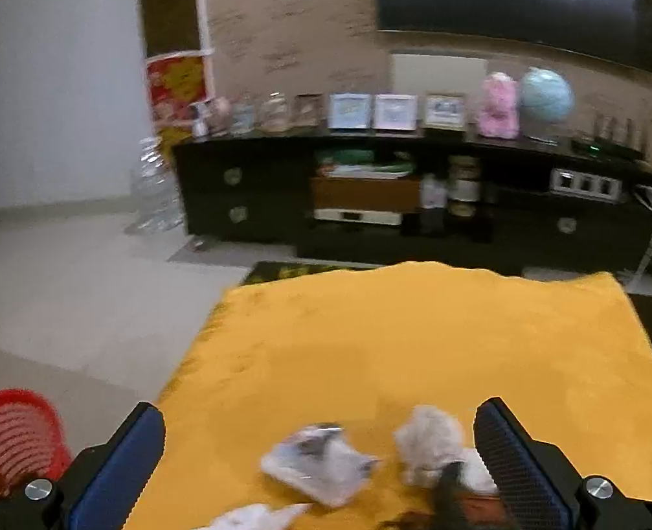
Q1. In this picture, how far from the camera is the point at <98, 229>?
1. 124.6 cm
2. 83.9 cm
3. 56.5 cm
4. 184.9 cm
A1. 4. 184.9 cm

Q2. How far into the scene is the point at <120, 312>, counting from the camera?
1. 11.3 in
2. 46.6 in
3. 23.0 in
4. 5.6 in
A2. 2. 46.6 in

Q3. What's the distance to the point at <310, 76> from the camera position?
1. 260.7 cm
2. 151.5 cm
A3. 2. 151.5 cm

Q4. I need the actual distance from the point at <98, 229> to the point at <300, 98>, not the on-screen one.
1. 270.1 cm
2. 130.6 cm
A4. 2. 130.6 cm

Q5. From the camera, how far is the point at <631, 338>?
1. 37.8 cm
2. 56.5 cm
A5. 1. 37.8 cm

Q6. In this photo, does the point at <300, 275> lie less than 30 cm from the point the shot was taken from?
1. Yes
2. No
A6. 2. No

